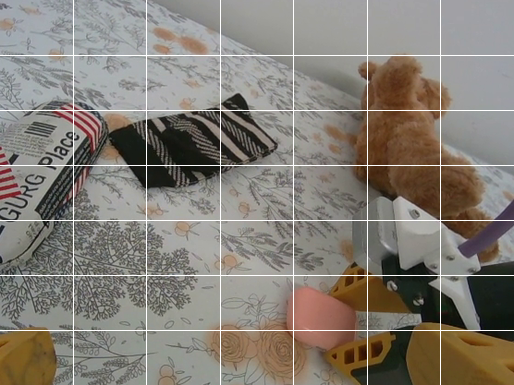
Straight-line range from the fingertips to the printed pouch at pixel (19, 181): twenty centimetres.
